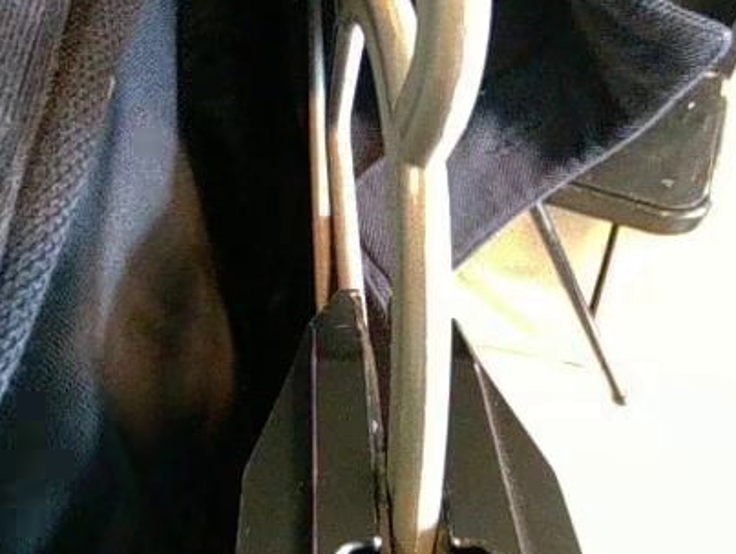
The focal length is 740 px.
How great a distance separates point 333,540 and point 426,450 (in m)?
0.011

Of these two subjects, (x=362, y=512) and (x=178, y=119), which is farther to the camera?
(x=178, y=119)

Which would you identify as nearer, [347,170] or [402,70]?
[402,70]

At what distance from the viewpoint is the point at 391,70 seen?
59 mm

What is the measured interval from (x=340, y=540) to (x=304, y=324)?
0.058 meters

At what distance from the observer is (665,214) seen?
3.022 feet

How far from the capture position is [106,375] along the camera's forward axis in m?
0.090

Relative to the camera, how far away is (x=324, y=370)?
0.254 ft

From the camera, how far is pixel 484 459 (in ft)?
0.235

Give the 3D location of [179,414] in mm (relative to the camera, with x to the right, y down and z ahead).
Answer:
(-26, 19, 103)

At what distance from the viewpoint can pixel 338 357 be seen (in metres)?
0.079

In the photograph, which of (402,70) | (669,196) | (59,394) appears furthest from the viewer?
(669,196)

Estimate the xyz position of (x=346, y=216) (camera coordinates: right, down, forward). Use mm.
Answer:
(-3, -9, 107)

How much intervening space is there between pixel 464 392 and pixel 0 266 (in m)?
0.048

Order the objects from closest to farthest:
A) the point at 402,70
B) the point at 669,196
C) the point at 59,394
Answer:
the point at 402,70
the point at 59,394
the point at 669,196

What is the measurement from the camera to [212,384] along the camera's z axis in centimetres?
10.8

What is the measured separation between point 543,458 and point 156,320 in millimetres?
53

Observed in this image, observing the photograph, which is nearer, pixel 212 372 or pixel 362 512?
pixel 362 512

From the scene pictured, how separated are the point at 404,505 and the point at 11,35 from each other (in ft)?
0.206

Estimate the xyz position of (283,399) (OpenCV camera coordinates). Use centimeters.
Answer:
(-0.9, 1.3, 7.7)

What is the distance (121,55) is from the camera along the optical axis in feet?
0.269

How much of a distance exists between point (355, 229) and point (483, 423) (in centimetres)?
4.0

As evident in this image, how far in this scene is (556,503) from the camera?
0.236ft
